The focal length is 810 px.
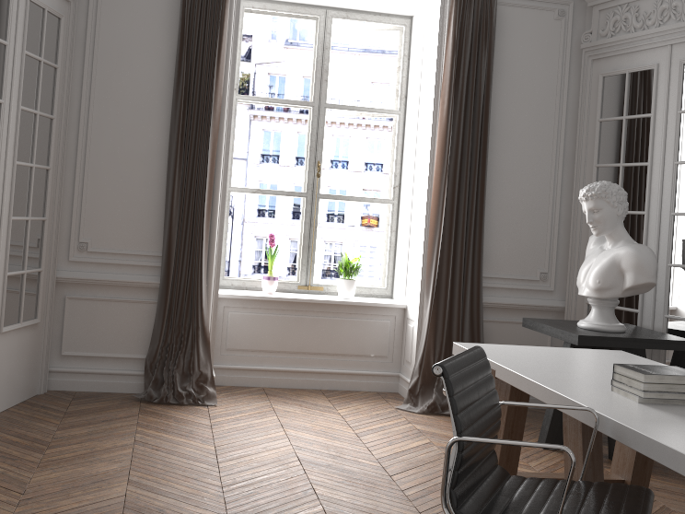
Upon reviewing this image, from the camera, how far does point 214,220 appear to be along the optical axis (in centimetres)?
568

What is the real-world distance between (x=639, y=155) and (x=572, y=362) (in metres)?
2.48

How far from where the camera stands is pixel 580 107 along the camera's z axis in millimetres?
6136

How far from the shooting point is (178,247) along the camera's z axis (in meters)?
5.60

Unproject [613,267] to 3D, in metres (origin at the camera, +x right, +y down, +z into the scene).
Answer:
(1.62, 0.06, 4.98)

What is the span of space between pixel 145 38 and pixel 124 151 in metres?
0.81

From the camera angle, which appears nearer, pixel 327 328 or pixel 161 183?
pixel 161 183

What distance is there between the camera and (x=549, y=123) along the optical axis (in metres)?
6.21

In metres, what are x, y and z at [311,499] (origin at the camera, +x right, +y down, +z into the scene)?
(-0.15, 1.13, 3.87)

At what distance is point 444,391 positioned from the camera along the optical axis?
2416 mm

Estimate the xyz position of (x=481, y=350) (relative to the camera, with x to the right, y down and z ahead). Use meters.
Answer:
(0.46, 0.31, 2.75)

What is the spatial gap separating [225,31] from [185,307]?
6.35 ft

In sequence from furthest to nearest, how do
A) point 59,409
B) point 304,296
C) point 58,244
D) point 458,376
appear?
1. point 304,296
2. point 58,244
3. point 59,409
4. point 458,376

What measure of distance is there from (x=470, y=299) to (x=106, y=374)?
2.65 metres

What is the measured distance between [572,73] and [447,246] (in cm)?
168

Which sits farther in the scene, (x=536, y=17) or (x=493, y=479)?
(x=536, y=17)

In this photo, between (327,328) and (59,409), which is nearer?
(59,409)

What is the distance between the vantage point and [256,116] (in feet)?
30.4

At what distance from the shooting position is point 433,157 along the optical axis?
19.8ft

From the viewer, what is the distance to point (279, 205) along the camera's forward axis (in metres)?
9.40

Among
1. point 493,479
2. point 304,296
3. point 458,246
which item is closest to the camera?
point 493,479

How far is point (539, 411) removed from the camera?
6197 millimetres

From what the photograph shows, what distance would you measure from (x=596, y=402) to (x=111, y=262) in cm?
369
